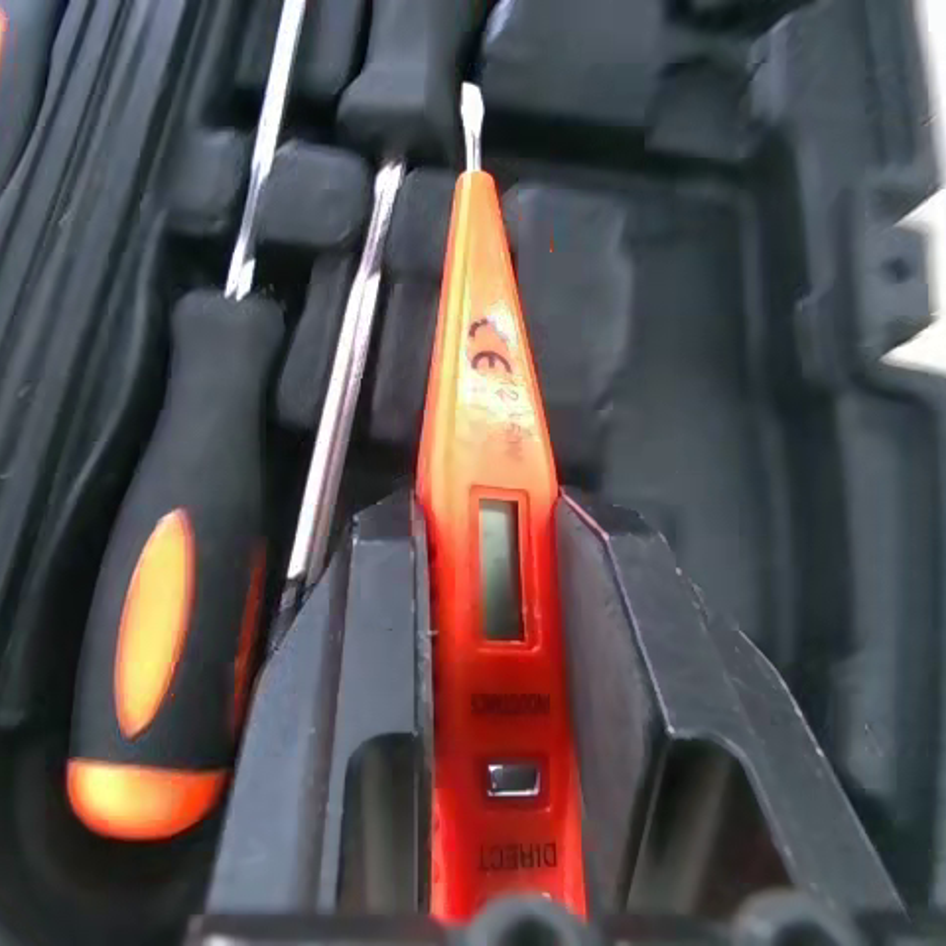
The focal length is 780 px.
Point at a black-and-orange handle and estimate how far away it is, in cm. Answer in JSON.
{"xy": [172, 625], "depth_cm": 10.7}
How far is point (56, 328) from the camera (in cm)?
12.0
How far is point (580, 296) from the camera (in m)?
0.133
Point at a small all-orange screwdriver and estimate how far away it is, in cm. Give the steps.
Location: (487, 487)
Edge pixels: (421, 504), (557, 499)
Size in the image = √((557 − 421)² + (504 − 499)²) = 136 px
Actual size ≈ 1.6 cm
Distance from the camera = focal length × actual size / size in the image = 780 × 1.6 / 136 = 9.2 cm
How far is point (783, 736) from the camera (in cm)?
6.1
